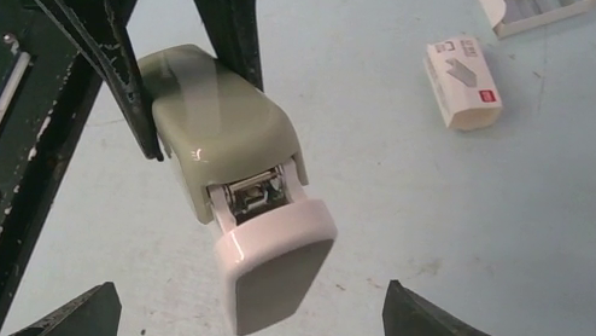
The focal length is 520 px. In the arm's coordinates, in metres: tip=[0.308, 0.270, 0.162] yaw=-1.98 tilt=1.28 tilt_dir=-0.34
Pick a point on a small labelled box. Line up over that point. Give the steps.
Small labelled box: pixel (468, 96)
Going straight down, the gripper lands at: (248, 299)
Gap right in the image ≈ 0.097 m
Gap up in the image ≈ 0.147 m
Image right, in the arm's axes = (cos(yaw), sin(yaw)) = (cos(-1.98), sin(-1.98)) = (-0.398, -0.917)
Image up, in the arm's axes = (-sin(yaw), cos(yaw)) = (0.917, -0.398)
Move = gap right × image right + gap up × image up = 0.097 × (-0.398, -0.917) + 0.147 × (0.917, -0.398) = (0.096, -0.147) m
Goal = tip + move = (0.308, 0.270) + (0.096, -0.147) = (0.404, 0.123) m
Distance to move = √(0.096² + (-0.147)²) = 0.176 m
Lined up already (within 0.02 m)? 0.176 ≥ 0.02, so no
